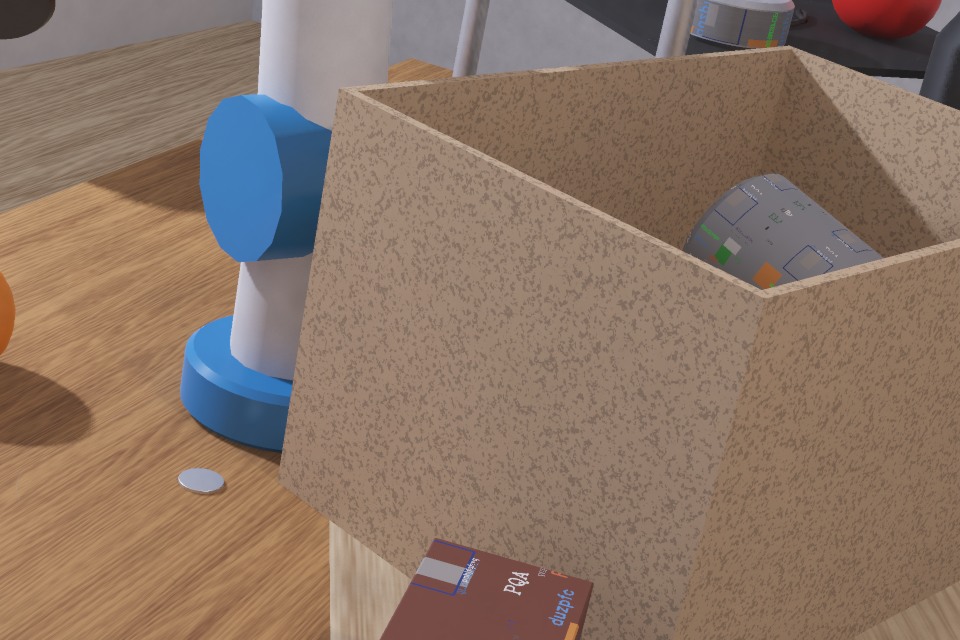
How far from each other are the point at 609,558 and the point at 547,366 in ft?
0.292

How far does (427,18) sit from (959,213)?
377.7 centimetres

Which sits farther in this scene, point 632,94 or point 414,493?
point 632,94

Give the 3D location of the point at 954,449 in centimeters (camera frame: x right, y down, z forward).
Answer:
(24.1, 6.6, 88.6)

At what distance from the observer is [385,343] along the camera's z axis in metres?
0.850

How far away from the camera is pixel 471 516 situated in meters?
0.827

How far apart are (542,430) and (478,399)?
0.041 metres

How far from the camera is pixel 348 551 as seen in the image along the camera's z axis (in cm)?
87.9

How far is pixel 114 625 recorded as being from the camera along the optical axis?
0.786 metres

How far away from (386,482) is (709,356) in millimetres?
219

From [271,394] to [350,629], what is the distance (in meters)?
0.173

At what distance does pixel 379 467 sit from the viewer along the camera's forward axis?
2.850 ft

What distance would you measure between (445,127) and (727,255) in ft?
0.522

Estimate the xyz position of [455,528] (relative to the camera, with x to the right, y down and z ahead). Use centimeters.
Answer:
(-1.2, 10.0, 83.7)

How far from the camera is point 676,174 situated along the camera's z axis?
106.7cm

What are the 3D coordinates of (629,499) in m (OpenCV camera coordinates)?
(0.065, 0.078, 0.755)

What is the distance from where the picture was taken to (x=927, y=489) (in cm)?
88.2

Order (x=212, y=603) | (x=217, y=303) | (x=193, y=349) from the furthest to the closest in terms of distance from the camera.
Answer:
(x=217, y=303), (x=193, y=349), (x=212, y=603)

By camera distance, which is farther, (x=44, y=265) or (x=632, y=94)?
(x=44, y=265)

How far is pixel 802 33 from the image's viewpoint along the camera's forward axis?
1.284 metres

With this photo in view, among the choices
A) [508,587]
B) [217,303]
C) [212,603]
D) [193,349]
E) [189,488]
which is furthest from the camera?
[217,303]

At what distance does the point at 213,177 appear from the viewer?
0.946 metres
